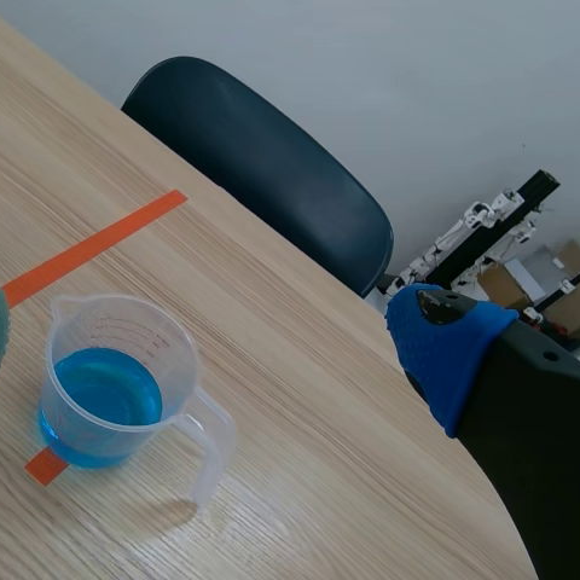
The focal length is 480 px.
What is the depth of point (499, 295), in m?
1.985
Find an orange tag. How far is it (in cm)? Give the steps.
Pixel: (46, 465)
Endpoints: (35, 455), (56, 476)
Apparent size = √((56 - 35)² + (476 - 455)²) = 30 px
Physical size ≈ 1.9 cm
Depth = focal length × physical size / apparent size = 480 × 1.9 / 30 = 30.4 cm
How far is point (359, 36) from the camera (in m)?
1.177
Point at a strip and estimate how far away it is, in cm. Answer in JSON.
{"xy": [51, 271], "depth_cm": 39.9}
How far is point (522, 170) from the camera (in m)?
1.654
